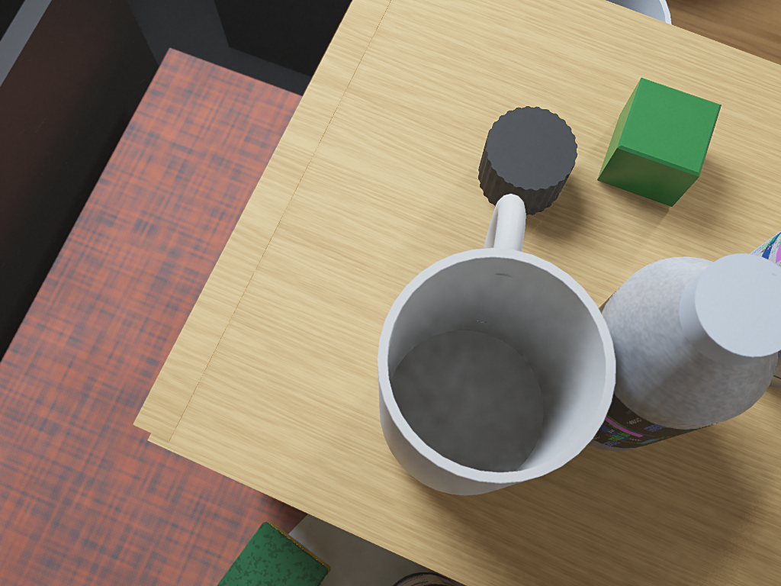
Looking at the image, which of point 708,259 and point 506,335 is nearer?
point 506,335

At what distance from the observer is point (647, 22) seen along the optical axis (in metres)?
0.42

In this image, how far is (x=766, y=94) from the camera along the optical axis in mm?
409

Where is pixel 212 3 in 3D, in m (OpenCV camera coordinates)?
(-0.404, -0.657, 1.863)

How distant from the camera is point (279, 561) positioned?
2.138ft

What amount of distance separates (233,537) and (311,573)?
86mm

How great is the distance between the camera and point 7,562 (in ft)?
2.26

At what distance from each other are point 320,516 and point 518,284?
13.8 cm

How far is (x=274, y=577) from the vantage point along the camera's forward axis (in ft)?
2.13

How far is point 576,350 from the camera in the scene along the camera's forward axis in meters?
0.29

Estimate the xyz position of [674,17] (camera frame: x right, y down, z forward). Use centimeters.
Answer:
(19.0, -18.4, 54.9)

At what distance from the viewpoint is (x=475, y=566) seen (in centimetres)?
34.7

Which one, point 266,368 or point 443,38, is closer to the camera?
point 266,368

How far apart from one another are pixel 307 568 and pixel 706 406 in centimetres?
46.3

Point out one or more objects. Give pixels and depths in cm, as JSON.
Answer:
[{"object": "bottle", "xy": [689, 346], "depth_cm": 24.5}, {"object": "mug", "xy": [493, 366], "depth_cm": 36.6}]

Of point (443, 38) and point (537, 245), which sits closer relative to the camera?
point (537, 245)

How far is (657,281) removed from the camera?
10.41 inches

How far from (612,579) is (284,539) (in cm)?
36.6
